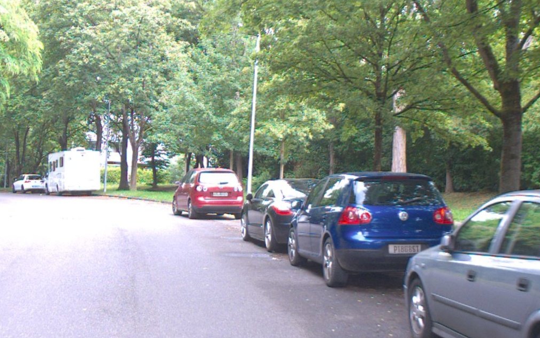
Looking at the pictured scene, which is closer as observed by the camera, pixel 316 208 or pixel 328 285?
pixel 328 285

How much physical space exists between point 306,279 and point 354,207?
5.22 feet

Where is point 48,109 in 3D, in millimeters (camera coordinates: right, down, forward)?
(-13667, -3503, 52586)

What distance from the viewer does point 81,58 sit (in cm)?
4892

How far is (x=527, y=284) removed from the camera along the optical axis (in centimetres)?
585

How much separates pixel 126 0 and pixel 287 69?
2833 centimetres

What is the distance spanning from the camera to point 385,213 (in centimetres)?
1130

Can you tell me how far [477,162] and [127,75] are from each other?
21.2 meters

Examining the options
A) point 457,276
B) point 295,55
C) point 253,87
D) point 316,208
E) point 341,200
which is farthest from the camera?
point 253,87

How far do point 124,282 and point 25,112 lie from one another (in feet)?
165

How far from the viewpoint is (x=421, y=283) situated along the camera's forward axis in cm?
803

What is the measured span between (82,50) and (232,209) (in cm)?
2505

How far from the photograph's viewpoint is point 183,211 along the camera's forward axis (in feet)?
96.5

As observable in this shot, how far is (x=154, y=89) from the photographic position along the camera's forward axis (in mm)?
56371

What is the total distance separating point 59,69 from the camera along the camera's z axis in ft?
169

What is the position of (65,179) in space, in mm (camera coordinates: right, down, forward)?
(-13156, 633, 54760)

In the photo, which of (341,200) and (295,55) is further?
(295,55)

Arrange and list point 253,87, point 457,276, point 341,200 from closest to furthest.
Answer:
point 457,276
point 341,200
point 253,87

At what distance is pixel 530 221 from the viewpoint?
647 centimetres

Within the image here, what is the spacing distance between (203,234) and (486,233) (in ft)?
46.7

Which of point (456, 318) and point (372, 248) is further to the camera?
point (372, 248)

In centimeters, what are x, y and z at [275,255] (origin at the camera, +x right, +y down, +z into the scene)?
(11, 150, 1587)

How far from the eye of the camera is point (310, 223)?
1304 centimetres
